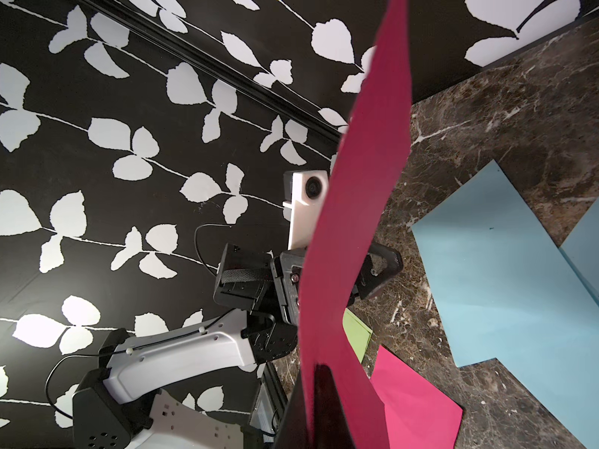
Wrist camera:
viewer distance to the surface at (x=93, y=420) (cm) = 29.6
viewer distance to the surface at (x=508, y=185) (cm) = 30.2
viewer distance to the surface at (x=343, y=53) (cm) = 50.8
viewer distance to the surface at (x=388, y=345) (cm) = 39.8
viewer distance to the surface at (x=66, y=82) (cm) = 62.0
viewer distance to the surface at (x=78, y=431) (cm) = 29.3
